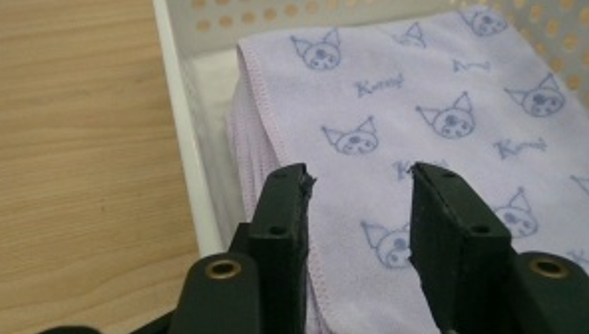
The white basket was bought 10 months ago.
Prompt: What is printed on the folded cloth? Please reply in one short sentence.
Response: It has blue cartoon faces with pointed ears, along with some lettering.

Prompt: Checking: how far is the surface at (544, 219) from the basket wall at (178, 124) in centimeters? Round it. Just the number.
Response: 16

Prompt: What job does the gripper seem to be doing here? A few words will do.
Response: Handling folded cloths in a basket

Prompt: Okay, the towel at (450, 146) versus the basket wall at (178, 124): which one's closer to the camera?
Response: basket wall

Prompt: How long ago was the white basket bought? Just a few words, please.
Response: 10 months ago

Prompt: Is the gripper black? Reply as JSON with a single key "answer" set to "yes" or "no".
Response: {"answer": "yes"}

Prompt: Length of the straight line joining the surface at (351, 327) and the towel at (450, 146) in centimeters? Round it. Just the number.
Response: 10

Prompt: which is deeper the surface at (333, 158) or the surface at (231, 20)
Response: surface at (231, 20)

